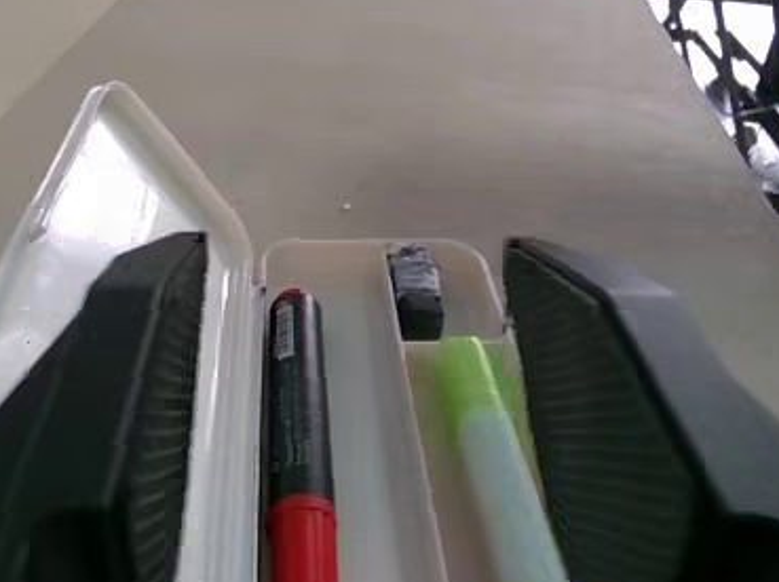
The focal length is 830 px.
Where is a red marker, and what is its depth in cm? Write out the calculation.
Location: (302, 515)
Edge pixels: (268, 465), (329, 462)
Apparent size = sqrt((329 - 268)^2 + (465 - 462)^2) = 61 px
Real size ≈ 1.7 cm
Depth = focal length * real size / apparent size = 830 * 1.7 / 61 = 23.1 cm
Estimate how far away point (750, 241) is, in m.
0.36
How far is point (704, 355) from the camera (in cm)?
7.1
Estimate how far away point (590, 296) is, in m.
0.08
